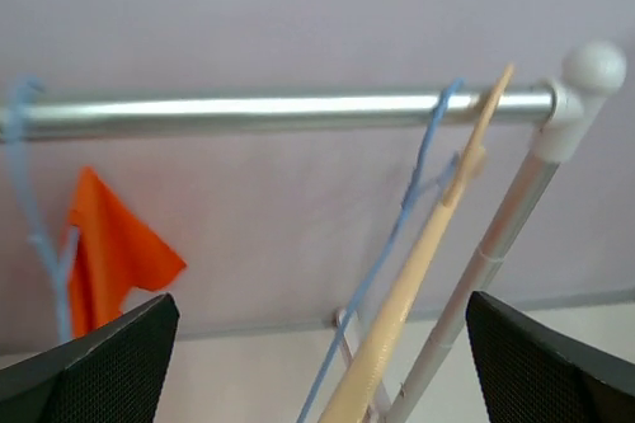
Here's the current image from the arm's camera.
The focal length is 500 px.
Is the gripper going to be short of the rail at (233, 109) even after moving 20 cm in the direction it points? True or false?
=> False
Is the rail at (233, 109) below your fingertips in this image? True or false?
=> False
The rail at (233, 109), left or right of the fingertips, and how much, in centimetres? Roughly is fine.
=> 4 left
